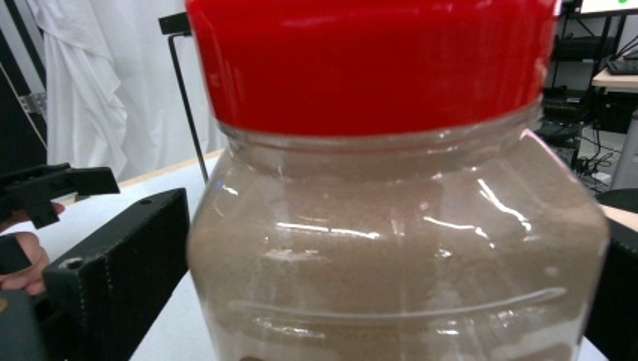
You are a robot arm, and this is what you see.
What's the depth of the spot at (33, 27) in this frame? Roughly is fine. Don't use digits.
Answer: four feet
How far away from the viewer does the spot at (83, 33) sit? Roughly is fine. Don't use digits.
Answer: four feet
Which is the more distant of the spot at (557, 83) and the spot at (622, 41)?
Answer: the spot at (557, 83)
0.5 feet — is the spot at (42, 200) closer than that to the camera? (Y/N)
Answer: N
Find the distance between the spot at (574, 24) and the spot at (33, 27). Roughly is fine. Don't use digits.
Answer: eleven feet
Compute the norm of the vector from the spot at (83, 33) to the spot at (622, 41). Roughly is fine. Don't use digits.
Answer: ten feet
